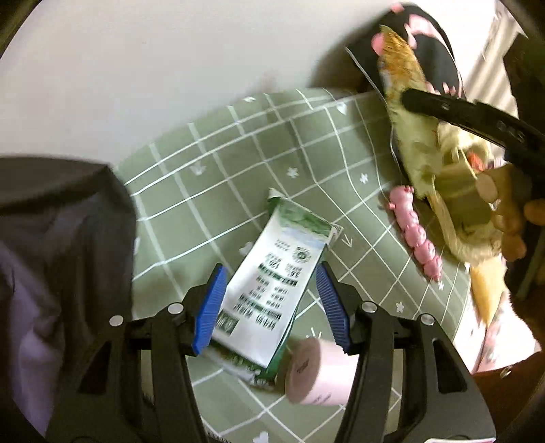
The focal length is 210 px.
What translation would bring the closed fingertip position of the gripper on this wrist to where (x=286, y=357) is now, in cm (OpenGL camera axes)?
(1.4, -7.7, -1.0)

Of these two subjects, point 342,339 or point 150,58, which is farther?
point 150,58

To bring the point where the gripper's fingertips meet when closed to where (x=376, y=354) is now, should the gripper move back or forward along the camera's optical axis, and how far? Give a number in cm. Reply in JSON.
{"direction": "back", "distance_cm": 8.1}

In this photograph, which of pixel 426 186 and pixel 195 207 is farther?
pixel 426 186

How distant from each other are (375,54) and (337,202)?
0.701ft

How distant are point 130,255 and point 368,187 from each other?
0.959ft

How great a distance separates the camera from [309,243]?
168 millimetres

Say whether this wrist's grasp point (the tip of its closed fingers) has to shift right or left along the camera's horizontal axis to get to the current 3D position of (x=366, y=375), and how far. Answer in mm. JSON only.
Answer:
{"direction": "right", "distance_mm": 27}

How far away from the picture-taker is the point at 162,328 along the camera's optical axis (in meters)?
0.06

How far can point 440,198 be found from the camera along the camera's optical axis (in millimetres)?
234

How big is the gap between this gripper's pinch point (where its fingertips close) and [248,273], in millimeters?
22

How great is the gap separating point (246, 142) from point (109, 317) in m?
0.22

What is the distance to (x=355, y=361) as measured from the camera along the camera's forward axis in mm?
102

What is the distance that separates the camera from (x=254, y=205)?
0.21m

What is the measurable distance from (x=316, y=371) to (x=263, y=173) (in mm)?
193

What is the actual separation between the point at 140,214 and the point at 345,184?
24.0 centimetres

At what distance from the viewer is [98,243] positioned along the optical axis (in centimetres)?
13.9

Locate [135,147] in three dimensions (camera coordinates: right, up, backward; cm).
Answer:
(-14.3, 7.5, -17.8)

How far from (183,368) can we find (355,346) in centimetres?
5.9

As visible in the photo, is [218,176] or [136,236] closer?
[136,236]

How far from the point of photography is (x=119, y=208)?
0.16m

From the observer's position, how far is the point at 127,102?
13.6cm

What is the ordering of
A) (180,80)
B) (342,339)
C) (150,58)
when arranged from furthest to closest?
1. (180,80)
2. (150,58)
3. (342,339)

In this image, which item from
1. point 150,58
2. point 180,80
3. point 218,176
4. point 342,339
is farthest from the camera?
point 218,176

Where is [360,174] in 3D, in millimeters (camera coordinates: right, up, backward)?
(122, 59, -262)

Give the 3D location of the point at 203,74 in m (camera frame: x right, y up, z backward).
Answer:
(-0.066, 0.142, -0.164)

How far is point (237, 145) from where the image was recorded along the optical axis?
0.22 m
